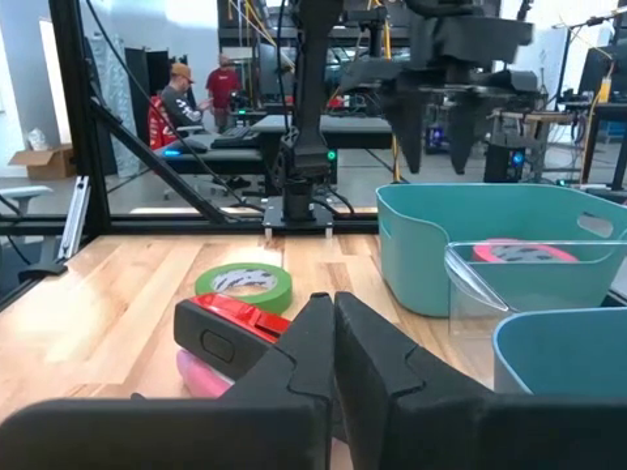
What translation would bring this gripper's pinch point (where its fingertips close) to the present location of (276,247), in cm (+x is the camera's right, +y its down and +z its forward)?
(-7.0, 0.2, 60.8)

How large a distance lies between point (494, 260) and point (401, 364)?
464mm

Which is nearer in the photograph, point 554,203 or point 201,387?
point 201,387

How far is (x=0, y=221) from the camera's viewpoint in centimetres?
76.1

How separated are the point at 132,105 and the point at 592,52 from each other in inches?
167.65

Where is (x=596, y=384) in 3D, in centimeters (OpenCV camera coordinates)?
(18.6, 9.9, 28.5)

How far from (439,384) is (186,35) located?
5510 mm

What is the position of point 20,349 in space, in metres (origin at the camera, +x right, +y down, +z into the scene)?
(-0.302, 0.118, 0.420)

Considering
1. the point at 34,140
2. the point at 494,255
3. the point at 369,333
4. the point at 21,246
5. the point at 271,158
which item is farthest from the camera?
the point at 34,140

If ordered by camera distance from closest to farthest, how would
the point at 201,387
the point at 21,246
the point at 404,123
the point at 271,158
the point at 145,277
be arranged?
the point at 201,387 → the point at 404,123 → the point at 145,277 → the point at 21,246 → the point at 271,158

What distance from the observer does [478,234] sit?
64.0cm

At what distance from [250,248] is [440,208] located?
310 millimetres

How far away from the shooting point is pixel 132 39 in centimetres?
493.0

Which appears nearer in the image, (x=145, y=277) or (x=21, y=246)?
(x=145, y=277)

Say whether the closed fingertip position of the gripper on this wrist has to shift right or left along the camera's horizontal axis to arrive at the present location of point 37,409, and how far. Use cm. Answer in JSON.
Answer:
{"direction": "left", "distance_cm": 2.9}

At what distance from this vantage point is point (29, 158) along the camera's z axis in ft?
15.224

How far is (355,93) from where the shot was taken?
396 mm

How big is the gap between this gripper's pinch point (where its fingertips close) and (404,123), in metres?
0.325

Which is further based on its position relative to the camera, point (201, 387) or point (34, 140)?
point (34, 140)

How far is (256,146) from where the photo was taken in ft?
4.541

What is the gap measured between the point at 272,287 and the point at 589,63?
4.210m

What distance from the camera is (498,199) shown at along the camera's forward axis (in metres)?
0.626

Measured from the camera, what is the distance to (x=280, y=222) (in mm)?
764

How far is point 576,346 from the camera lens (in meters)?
0.276

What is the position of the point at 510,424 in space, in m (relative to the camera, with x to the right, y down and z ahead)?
(0.016, 0.016, 0.036)

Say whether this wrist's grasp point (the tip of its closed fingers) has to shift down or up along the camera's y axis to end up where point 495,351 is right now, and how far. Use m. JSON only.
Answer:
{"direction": "down", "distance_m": 0.047}
